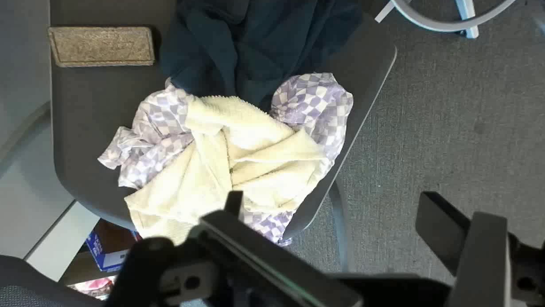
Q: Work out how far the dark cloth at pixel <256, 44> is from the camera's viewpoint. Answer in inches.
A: 16.8 inches.
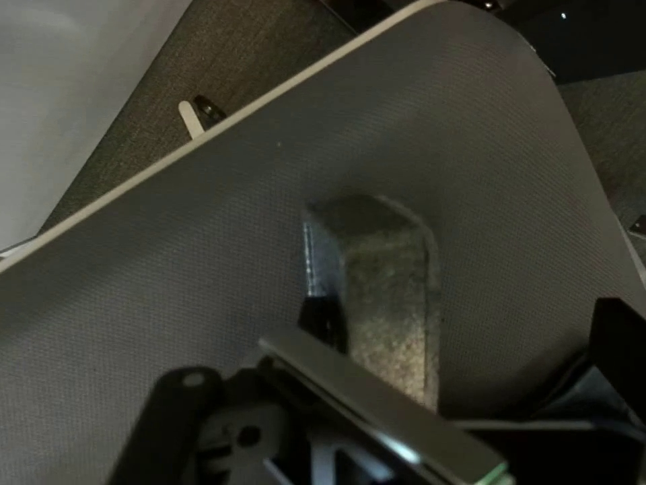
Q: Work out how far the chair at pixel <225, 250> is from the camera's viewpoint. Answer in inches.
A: 7.1 inches.
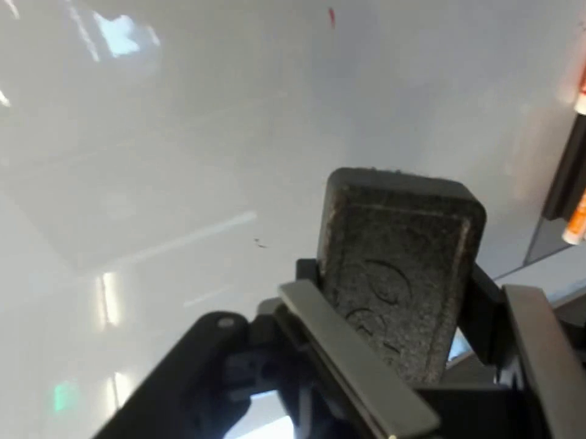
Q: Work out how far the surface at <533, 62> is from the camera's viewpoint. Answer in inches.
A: 13.0 inches.
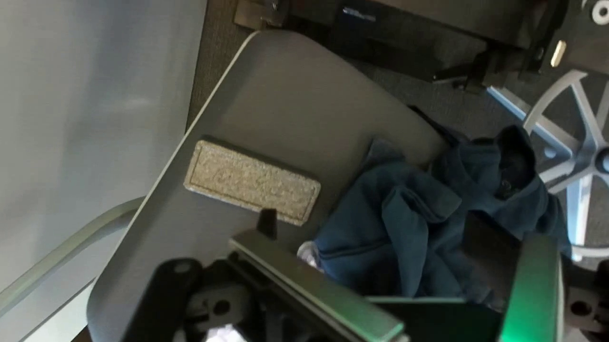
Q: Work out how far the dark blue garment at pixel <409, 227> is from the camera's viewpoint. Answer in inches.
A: 11.9 inches.
